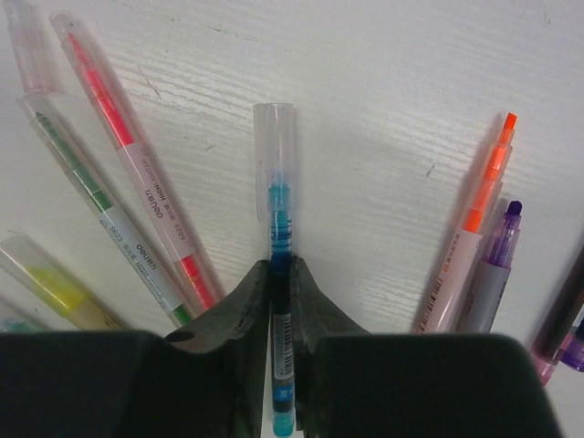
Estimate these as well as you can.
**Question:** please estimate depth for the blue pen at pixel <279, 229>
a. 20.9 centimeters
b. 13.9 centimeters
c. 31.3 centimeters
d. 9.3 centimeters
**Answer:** b

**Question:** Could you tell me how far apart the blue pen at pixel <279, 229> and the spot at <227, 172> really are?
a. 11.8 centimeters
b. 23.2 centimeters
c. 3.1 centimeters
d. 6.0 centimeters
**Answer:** c

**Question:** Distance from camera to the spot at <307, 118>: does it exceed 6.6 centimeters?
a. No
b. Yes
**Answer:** b

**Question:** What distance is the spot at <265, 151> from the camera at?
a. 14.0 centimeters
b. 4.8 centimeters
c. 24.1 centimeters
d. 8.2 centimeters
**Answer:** a

